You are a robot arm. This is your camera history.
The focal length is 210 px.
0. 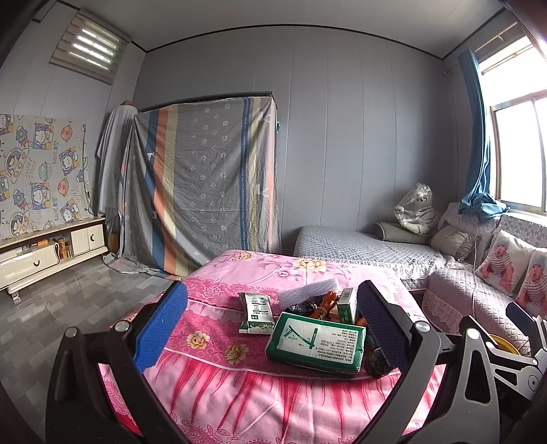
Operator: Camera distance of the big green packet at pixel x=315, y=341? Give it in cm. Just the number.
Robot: 30.0
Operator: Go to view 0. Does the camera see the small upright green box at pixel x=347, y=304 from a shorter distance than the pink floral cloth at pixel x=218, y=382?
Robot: no
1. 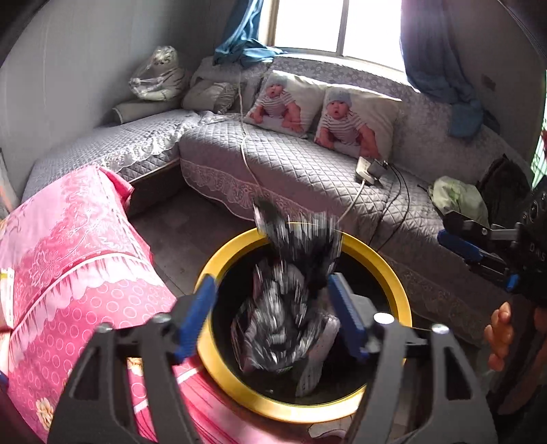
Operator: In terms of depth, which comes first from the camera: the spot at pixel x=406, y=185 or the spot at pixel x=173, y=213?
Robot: spot at pixel x=406, y=185
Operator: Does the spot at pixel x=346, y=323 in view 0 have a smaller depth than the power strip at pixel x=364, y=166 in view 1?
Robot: yes
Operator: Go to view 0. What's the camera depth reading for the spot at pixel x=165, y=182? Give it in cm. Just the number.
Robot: 170.9
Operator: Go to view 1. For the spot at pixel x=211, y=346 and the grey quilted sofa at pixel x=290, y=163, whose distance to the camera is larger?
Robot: grey quilted sofa at pixel x=290, y=163
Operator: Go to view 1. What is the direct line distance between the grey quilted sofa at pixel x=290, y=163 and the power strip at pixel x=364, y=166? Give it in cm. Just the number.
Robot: 29.5
